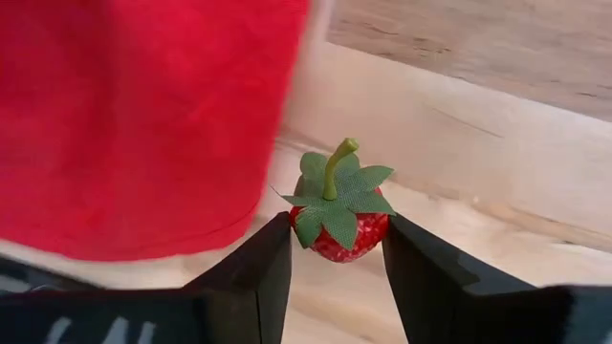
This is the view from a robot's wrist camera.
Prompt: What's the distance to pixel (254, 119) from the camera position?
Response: 11.5 cm

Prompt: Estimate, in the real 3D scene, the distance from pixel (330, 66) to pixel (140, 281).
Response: 17.8 cm

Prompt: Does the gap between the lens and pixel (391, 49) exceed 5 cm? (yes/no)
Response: yes

